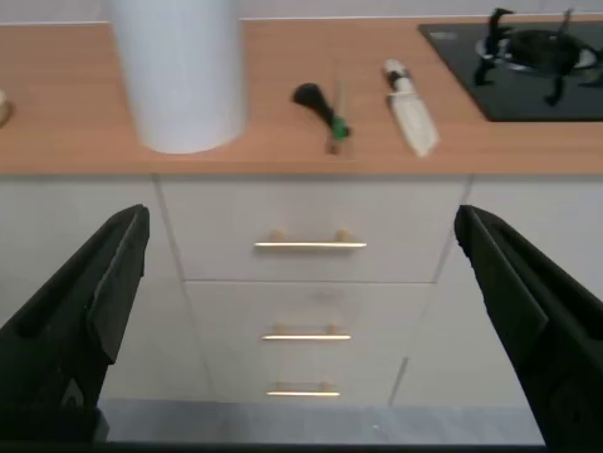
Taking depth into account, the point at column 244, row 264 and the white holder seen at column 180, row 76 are 29 cm apart.
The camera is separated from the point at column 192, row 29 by 39 cm.
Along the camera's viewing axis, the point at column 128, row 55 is 39 cm out.
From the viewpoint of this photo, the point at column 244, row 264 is 60 cm away.
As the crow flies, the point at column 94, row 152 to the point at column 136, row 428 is 78 cm.
